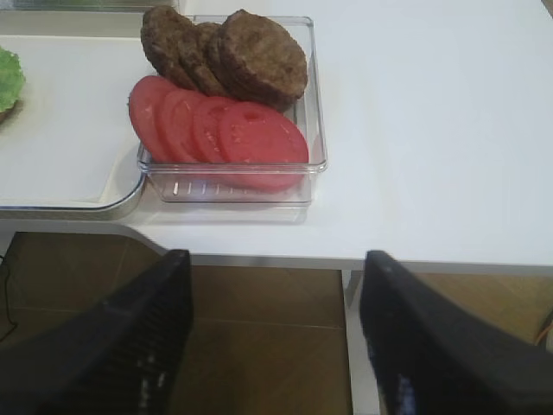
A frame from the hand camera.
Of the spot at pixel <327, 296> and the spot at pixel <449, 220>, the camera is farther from the spot at pixel <327, 296>.
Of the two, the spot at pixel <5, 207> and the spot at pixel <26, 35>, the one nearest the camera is the spot at pixel <5, 207>.
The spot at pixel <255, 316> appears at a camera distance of 47.1 in.
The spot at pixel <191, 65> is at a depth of 13.7 in.
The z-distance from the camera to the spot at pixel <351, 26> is 19.1 in.
